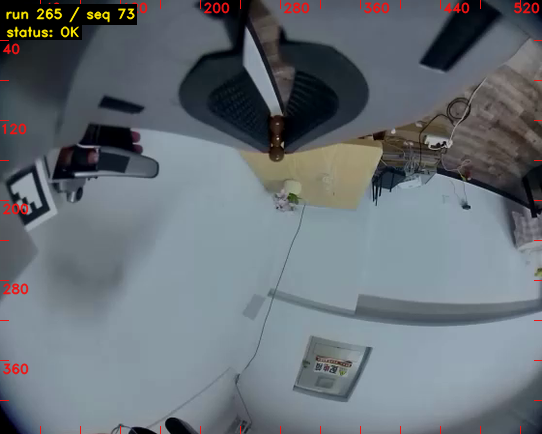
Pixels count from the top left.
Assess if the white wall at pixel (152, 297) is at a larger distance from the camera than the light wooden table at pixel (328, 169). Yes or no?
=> No
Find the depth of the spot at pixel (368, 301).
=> About 87.7 centimeters
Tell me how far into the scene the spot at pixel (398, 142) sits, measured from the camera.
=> About 83.4 centimeters
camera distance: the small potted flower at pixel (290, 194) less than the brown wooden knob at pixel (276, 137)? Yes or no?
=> No
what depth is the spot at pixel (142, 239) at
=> About 36.2 centimeters
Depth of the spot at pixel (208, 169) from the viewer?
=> About 57.0 centimeters
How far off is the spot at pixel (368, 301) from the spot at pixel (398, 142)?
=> About 125.4 centimeters
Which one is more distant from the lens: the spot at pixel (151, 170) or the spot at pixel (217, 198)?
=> The spot at pixel (217, 198)
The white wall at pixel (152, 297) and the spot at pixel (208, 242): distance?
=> About 31.2 centimeters
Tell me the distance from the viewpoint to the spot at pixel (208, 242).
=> About 61.7 centimeters
